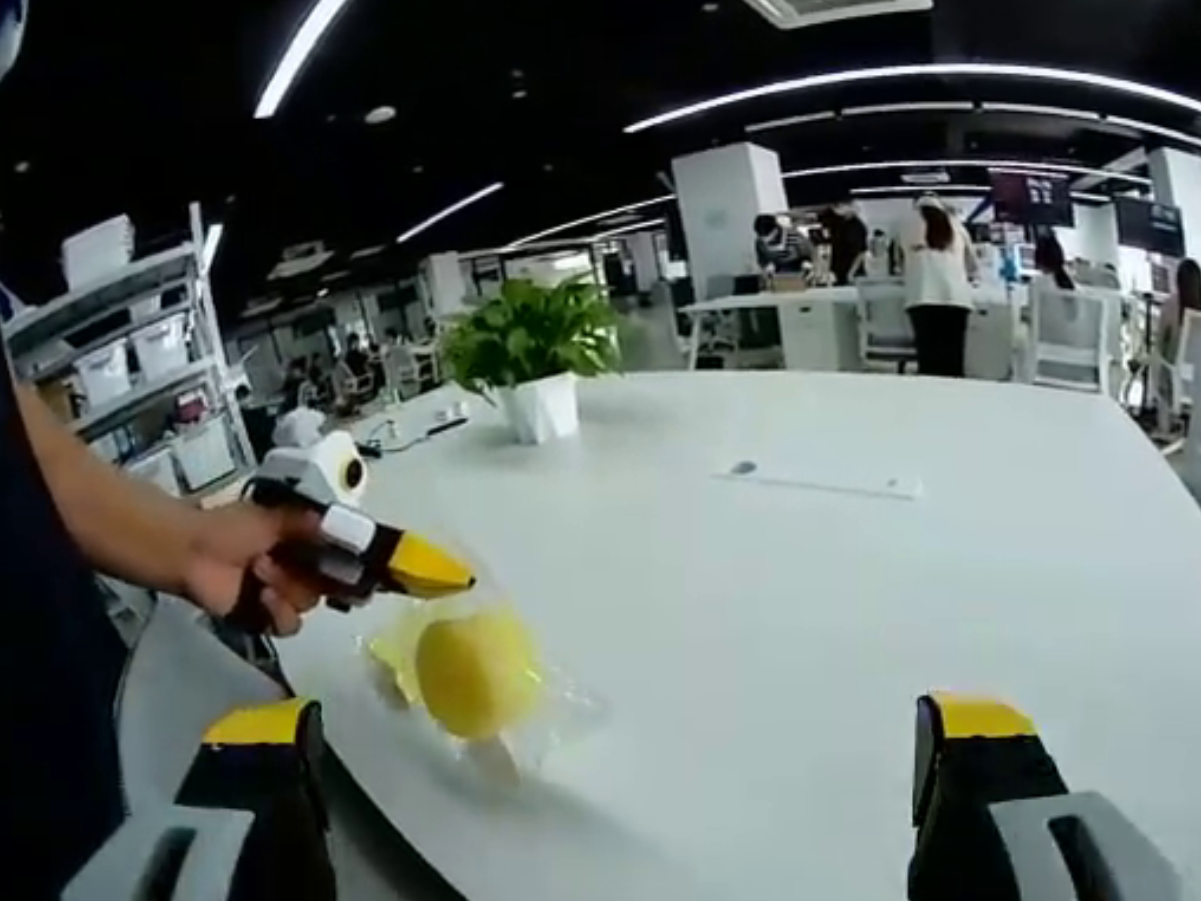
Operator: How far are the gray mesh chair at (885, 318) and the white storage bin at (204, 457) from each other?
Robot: 3.847 metres.
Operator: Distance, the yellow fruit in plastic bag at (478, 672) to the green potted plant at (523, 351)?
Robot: 0.686 metres.
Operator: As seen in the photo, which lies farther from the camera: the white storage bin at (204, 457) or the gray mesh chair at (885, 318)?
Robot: The gray mesh chair.
